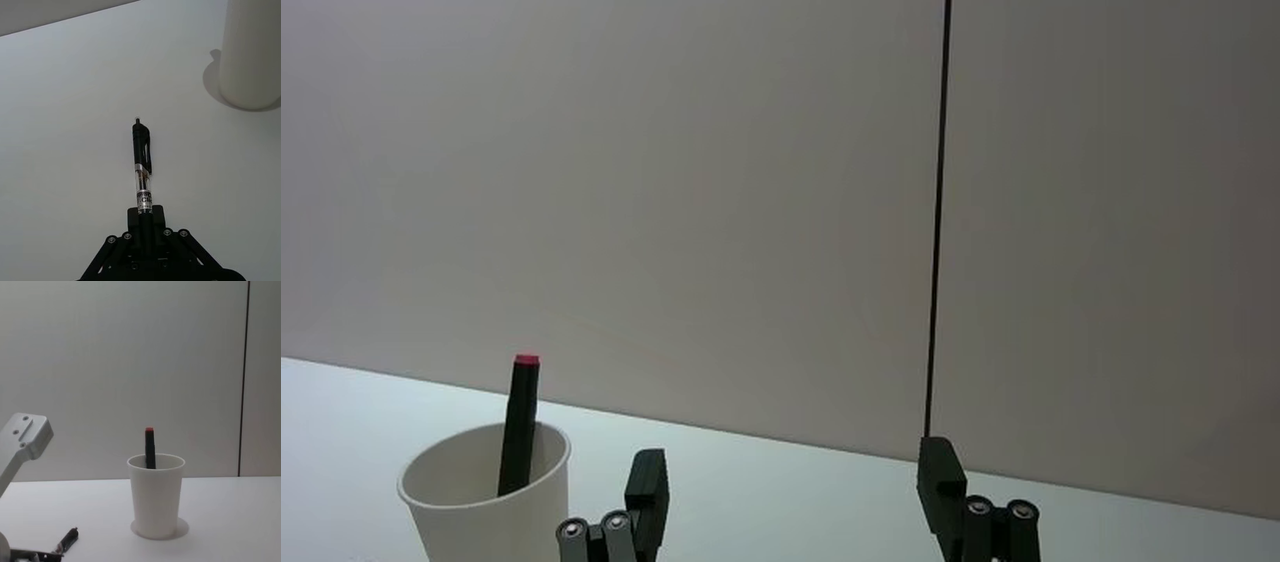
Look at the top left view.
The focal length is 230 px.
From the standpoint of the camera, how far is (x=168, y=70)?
0.846 ft

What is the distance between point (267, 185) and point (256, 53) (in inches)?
4.06

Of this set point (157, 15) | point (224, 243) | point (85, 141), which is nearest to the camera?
point (224, 243)

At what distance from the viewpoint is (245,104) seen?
0.725 feet

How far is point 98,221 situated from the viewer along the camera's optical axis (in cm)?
18.2

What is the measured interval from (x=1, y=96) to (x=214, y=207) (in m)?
0.24

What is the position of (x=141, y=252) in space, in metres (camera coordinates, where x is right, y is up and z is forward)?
(0.001, -0.071, 0.148)

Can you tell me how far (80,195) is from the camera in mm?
190

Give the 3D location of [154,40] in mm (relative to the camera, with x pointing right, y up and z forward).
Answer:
(18, 128, 292)

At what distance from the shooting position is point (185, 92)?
238mm

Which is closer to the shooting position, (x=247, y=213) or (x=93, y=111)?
(x=247, y=213)

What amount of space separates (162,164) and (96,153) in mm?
60

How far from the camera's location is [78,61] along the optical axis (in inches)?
10.84

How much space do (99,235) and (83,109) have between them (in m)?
0.12

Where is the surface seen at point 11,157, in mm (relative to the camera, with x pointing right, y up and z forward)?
(-117, -16, 208)

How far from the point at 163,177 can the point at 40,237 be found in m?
0.11

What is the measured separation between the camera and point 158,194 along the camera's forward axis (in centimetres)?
18.3

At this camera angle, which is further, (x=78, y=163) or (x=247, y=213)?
(x=78, y=163)

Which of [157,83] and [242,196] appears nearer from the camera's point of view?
[242,196]

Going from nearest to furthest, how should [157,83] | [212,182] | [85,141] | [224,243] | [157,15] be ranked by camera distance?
1. [224,243]
2. [212,182]
3. [85,141]
4. [157,83]
5. [157,15]

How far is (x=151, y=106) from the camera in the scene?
0.23 metres

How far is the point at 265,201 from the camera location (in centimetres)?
17.7

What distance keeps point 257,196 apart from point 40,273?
0.562 feet
